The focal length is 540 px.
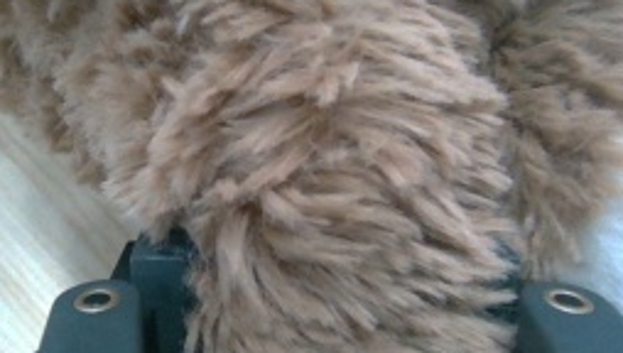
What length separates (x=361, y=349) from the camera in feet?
0.223

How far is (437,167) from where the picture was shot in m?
0.072

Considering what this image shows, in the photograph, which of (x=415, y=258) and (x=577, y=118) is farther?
(x=577, y=118)

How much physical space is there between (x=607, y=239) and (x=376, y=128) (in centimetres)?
5.0

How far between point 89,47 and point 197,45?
0.061 ft

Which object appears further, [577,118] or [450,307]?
[577,118]

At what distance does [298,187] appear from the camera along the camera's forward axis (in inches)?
2.70

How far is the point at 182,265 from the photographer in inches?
2.78

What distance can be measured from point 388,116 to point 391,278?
0.021 meters

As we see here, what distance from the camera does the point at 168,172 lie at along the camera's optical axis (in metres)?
0.069

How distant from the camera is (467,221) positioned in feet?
0.235

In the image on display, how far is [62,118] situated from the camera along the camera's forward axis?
0.085 meters

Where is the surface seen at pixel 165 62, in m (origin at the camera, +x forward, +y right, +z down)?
(0.074, -0.021, -0.016)

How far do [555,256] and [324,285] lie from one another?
0.045 m

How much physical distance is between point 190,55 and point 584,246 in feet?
0.235

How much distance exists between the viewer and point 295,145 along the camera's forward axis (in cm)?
6.9

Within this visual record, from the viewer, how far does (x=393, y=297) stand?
69 mm

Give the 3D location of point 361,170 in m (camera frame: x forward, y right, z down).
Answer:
(0.069, 0.006, -0.001)

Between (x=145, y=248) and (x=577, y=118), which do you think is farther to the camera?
(x=577, y=118)

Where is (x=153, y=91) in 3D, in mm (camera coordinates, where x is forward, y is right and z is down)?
(73, -22, -12)

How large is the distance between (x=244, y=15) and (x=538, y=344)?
0.184 feet
